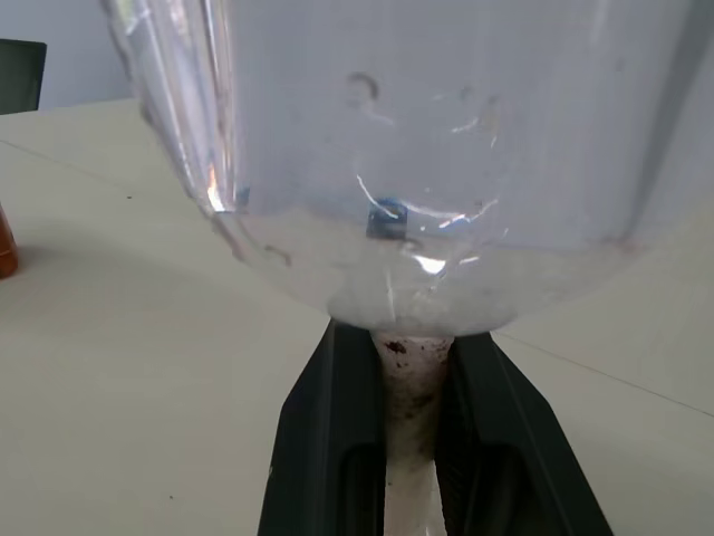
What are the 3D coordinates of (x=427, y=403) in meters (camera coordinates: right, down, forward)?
(0.012, 0.022, 0.071)

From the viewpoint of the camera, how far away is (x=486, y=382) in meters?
0.07

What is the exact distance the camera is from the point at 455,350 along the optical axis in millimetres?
71

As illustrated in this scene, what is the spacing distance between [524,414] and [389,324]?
0.02 metres

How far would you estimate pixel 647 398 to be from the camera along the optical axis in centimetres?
17.3

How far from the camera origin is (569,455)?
62mm

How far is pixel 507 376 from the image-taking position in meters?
0.07

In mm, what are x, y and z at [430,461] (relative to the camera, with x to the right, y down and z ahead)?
(13, 34, 76)

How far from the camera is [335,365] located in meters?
0.07

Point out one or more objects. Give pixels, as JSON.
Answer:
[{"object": "bowl", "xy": [436, 145]}]

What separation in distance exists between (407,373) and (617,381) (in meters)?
0.15

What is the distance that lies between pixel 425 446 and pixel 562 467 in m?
0.02

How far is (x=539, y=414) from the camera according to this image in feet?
0.21

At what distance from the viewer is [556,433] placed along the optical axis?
0.06 m
